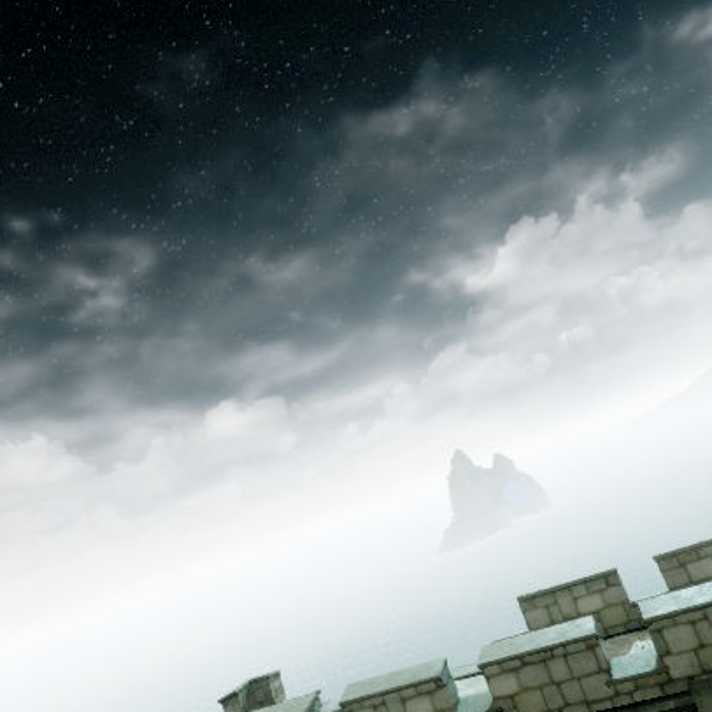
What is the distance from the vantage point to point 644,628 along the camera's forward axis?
38.2 ft

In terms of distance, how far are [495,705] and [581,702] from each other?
4.96 feet

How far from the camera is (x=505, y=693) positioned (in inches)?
375

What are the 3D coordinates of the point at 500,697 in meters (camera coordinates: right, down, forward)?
(2.64, 6.19, 9.55)

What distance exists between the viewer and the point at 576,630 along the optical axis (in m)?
9.41

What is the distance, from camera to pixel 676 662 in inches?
339

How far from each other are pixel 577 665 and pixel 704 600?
2369 mm

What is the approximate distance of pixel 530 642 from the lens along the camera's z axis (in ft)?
31.8

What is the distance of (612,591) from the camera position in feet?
39.5

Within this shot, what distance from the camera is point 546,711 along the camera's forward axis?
9.23m

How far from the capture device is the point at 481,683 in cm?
1230

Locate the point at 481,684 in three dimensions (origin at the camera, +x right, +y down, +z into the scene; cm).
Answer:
(292, 760, 1220)

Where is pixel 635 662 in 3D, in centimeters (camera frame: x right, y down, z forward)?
(487, 532, 907)

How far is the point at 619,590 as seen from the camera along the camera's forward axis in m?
12.0

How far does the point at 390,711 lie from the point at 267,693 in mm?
6088
